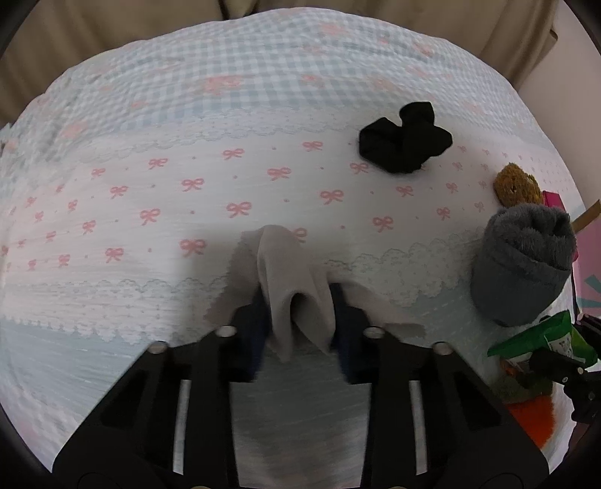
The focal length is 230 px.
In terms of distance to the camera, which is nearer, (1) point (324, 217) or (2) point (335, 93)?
(1) point (324, 217)

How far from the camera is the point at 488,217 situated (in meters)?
0.163

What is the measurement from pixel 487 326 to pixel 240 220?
19.0cm

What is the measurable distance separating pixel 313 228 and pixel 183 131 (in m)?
0.130

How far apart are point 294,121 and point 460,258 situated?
16.7cm

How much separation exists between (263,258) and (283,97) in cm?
15.9

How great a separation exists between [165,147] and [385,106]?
8.30 inches

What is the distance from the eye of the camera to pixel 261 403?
9.6 centimetres

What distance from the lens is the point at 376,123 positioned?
0.158 meters

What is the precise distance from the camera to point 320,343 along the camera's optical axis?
9.5 cm

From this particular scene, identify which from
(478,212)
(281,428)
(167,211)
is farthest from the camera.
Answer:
(478,212)

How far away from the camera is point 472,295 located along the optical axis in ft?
0.430

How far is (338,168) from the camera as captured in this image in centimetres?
15.5

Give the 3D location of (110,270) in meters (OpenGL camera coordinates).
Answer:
(-0.116, -0.018, -0.106)

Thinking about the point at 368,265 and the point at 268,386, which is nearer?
the point at 268,386

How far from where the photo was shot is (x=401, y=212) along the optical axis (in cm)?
14.9

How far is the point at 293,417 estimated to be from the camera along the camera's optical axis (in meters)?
0.094

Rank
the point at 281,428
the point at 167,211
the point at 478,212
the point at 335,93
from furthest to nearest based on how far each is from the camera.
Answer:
the point at 335,93, the point at 478,212, the point at 167,211, the point at 281,428

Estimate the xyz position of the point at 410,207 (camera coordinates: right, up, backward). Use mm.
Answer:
(78, 25, -152)

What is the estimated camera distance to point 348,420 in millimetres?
96

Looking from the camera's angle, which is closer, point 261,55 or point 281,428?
point 281,428

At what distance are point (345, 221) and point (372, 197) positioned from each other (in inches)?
1.16

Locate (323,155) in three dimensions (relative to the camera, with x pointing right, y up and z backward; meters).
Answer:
(0.017, 0.064, -0.159)
